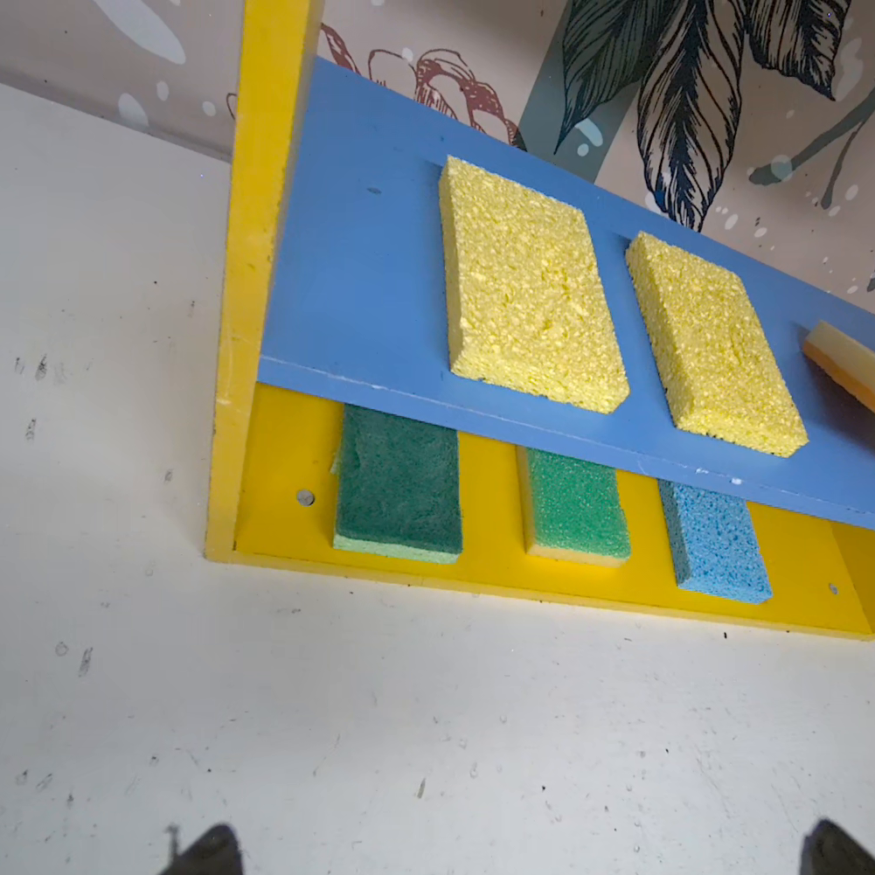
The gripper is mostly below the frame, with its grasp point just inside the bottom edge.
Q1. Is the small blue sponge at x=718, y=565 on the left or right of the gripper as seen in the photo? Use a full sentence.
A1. In this image, the small blue sponge at x=718, y=565 sits on the gripper's right.

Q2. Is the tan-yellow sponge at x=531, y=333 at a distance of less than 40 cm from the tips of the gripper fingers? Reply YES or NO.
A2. YES.

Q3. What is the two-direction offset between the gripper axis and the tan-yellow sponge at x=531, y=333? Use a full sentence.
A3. In the gripper's frame, pointing the fingers straight at the tan-yellow sponge at x=531, y=333 calls for a shift of 0.5 cm to the right and 4.1 cm up.

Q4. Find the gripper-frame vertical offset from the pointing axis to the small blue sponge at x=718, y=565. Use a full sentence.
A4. In the tool frame, the vertical correction needed to align with the small blue sponge at x=718, y=565 is 13.6 cm down.

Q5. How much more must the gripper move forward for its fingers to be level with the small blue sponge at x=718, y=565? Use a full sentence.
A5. Along the gripper's pointing direction, the small blue sponge at x=718, y=565 lies ahead of the fingertips by 30.1 cm.

